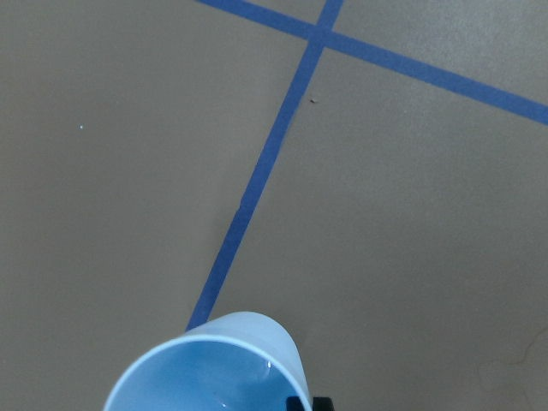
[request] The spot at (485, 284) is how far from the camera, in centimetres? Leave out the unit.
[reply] 22
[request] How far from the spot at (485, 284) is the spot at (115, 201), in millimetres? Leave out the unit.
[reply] 222
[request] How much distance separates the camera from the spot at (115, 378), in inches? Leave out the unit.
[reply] 9
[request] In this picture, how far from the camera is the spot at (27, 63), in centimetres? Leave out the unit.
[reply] 26
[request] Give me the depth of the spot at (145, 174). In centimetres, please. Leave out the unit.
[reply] 24
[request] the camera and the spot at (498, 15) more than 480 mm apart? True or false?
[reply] False.
